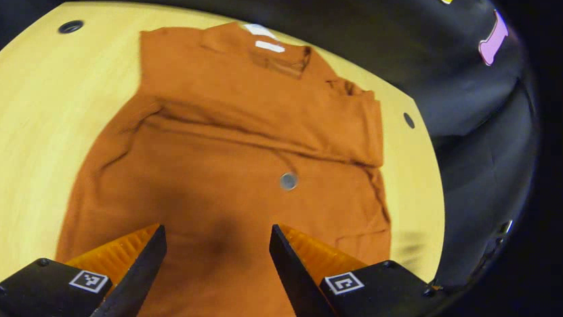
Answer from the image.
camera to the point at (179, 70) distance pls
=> 24.3 centimeters.
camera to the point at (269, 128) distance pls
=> 26.6 centimeters.
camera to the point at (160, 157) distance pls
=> 19.7 centimeters.
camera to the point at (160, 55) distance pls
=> 23.8 centimeters.
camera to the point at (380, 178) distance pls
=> 35.4 centimeters.
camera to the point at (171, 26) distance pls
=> 27.9 centimeters.
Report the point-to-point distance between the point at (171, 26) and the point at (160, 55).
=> 10.8 centimeters.
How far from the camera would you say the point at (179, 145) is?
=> 21.1 centimeters.
